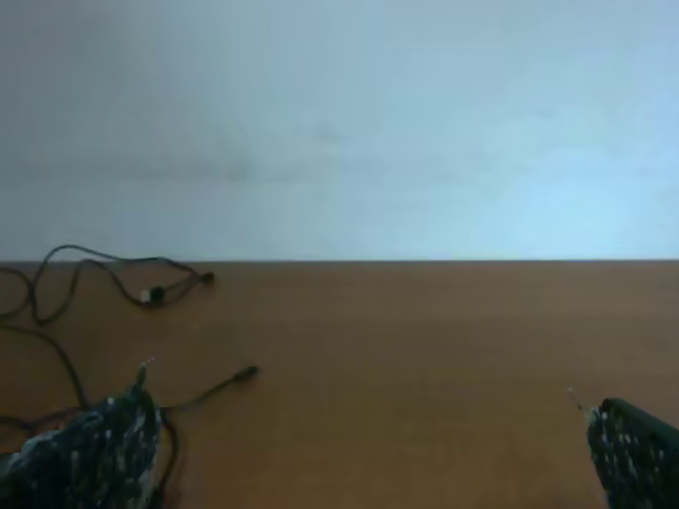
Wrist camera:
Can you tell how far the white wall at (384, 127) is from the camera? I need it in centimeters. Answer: It's about 57.2 centimeters away.
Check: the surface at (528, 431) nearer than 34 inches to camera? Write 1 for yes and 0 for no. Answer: 1
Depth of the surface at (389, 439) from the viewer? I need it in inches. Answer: Roughly 13.9 inches.
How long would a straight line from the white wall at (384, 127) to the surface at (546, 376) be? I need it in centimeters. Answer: 34.5 centimeters
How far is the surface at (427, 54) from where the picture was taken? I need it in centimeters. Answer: That's 53.2 centimeters.
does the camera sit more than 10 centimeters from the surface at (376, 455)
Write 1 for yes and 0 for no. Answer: 1
